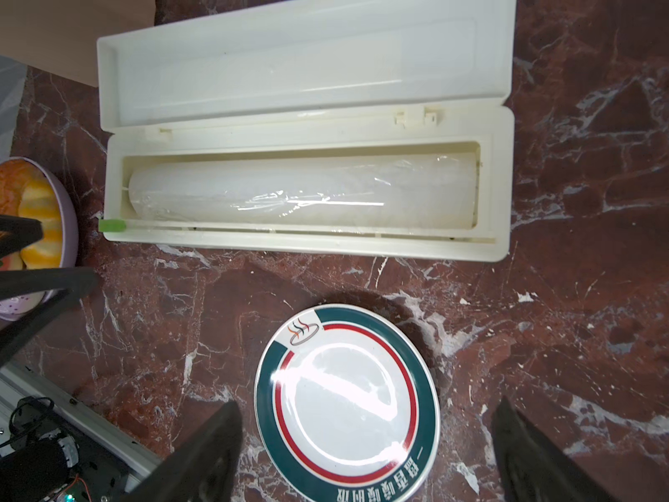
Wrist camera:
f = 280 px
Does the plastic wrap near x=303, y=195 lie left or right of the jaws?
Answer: left
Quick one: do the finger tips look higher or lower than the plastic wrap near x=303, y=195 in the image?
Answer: Lower.
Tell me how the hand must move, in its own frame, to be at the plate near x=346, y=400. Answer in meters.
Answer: left: 0.020 / down: 0.157 / forward: 0.125
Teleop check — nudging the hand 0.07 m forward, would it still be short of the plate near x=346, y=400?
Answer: Yes.
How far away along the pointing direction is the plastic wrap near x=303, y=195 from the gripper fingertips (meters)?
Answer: 0.148
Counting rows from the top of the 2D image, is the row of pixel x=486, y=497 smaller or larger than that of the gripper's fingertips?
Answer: Larger.
